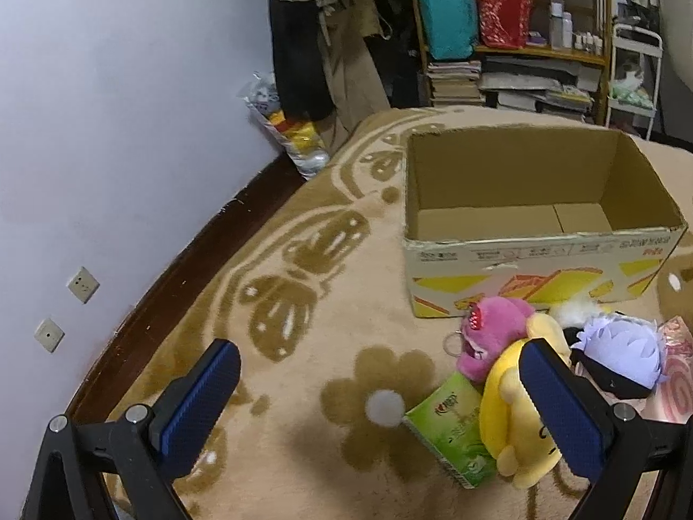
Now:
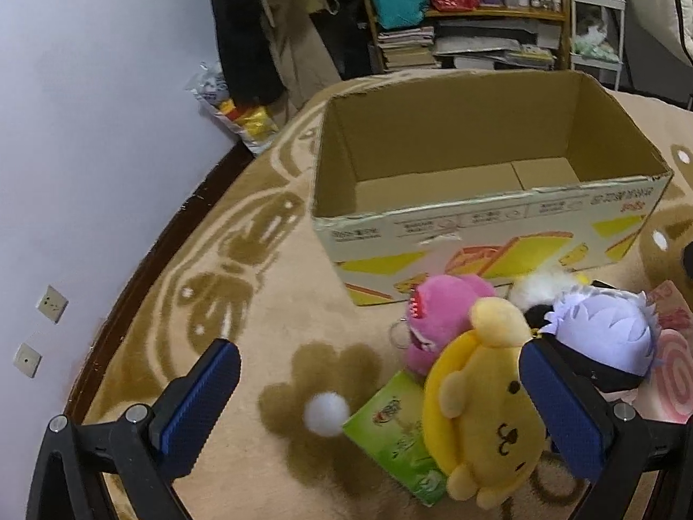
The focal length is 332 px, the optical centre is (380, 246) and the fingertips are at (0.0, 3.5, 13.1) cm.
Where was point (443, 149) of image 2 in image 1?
[498, 189]
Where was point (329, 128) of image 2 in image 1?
[408, 163]
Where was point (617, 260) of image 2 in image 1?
[636, 296]
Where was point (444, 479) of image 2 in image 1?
[490, 461]
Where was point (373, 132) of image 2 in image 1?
[441, 168]
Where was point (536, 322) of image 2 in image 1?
[569, 340]
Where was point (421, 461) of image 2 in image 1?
[471, 446]
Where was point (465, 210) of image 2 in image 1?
[525, 245]
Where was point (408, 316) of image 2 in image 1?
[465, 328]
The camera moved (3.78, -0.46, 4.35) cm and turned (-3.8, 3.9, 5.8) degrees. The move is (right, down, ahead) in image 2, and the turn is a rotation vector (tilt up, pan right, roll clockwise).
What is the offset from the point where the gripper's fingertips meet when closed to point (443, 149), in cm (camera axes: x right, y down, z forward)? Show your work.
In image 1: (498, 189)
Lens distortion: too large to triangulate
Depth: about 31.4 cm
Right of the camera: about 6.3 cm
Down from the camera: about -9.6 cm
Offset = (right, down, depth) - fingertips = (6.3, -9.6, 31.4) - (0.0, 3.5, 13.1) = (6.3, -13.1, 18.3) cm
Would closing now pinch that exact spot? no
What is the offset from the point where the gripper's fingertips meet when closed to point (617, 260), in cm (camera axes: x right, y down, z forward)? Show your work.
In image 1: (636, 296)
Lens distortion: too large to triangulate
Depth: about 23.8 cm
Right of the camera: about 21.0 cm
Down from the camera: about 1.2 cm
Offset = (right, down, depth) - fingertips = (21.0, 1.2, 23.8) - (0.0, 3.5, 13.1) = (21.0, -2.3, 10.7) cm
Would closing now pinch that exact spot? no
